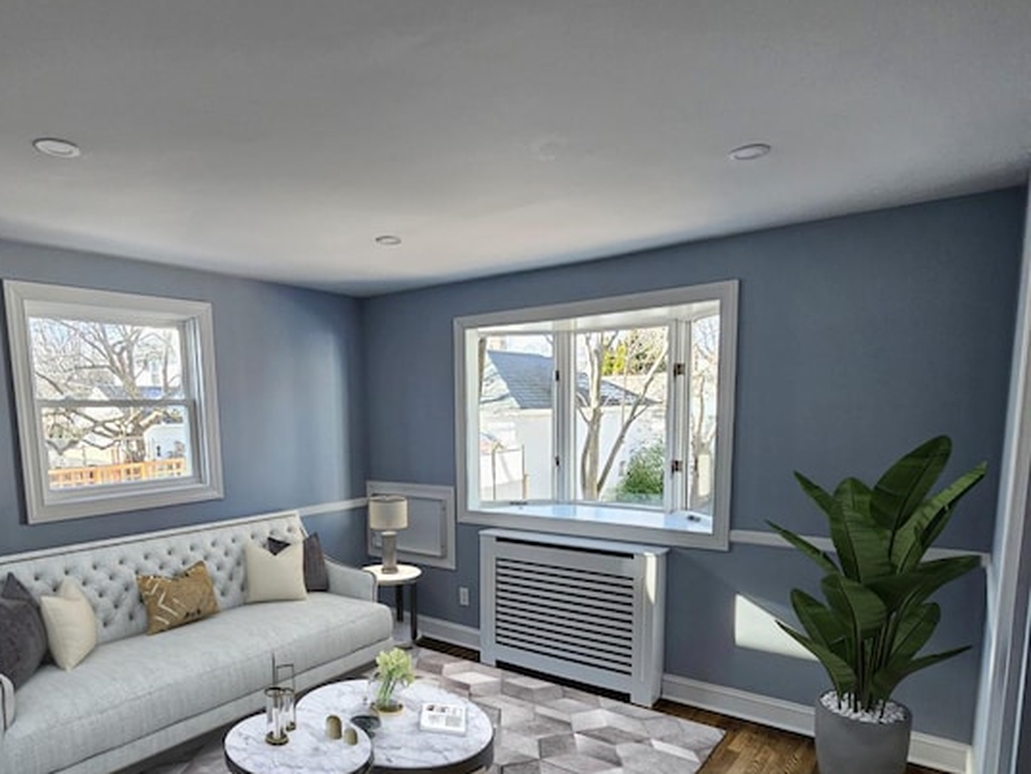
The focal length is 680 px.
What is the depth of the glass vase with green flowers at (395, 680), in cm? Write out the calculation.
Edges: (395, 647), (389, 713)
Actual span: about 26.9 cm
Span in pixels = sqrt((395 - 389)^2 + (713 - 647)^2) = 66 px
Distance from the camera = focal length * actual span / span in pixels = 680 * 26.9 / 66 = 277.2 cm
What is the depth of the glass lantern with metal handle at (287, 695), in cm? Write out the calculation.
Edges: (284, 657), (289, 734)
Actual span: about 29.3 cm
Span in pixels = sqrt((289 - 284)^2 + (734 - 657)^2) = 77 px
Distance from the camera = focal length * actual span / span in pixels = 680 * 29.3 / 77 = 258.8 cm
